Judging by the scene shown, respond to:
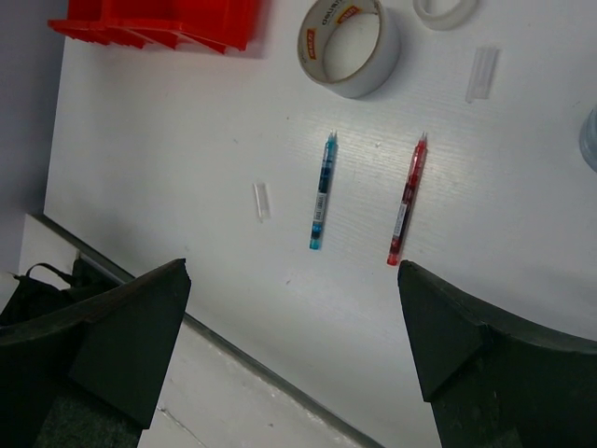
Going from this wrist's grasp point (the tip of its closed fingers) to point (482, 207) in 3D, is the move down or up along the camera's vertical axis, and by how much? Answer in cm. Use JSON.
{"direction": "up", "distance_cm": 3.0}

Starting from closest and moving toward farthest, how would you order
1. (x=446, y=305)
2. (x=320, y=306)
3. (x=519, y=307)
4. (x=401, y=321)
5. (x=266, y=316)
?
1. (x=446, y=305)
2. (x=519, y=307)
3. (x=401, y=321)
4. (x=320, y=306)
5. (x=266, y=316)

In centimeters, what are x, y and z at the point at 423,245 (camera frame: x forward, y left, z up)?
(32.9, -10.5, -2.1)

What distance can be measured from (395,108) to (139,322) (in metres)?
0.297

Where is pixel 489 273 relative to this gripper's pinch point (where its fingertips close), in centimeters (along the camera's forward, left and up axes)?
(15.3, -15.7, -2.4)

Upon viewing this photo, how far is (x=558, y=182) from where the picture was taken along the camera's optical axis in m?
0.275

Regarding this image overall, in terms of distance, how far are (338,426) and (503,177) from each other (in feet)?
0.960

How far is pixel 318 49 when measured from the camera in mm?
359

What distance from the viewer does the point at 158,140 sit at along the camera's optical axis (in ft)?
1.673

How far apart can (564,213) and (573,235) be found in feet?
0.058

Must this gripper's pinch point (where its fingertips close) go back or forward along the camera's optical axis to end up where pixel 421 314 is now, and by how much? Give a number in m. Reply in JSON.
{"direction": "back", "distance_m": 0.031}

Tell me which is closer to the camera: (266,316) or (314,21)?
(314,21)

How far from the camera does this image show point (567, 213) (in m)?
0.272

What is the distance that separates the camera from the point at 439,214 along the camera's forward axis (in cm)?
32.0

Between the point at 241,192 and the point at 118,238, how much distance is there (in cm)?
26.0

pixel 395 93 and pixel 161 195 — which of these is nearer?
pixel 395 93

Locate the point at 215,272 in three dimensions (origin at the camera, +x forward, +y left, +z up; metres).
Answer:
(0.463, 0.116, -0.064)

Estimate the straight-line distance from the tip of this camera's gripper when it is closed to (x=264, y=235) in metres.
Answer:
0.274

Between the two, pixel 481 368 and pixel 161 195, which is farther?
pixel 161 195

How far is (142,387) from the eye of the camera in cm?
10.8

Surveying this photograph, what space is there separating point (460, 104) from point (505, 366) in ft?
0.941

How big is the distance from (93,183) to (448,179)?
0.552m

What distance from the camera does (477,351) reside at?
0.261ft

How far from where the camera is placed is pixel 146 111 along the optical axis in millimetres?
521

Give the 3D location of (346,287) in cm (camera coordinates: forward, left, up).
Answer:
(37.0, -4.0, -6.6)

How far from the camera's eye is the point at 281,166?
1.327 ft

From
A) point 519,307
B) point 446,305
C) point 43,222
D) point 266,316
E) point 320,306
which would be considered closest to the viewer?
point 446,305
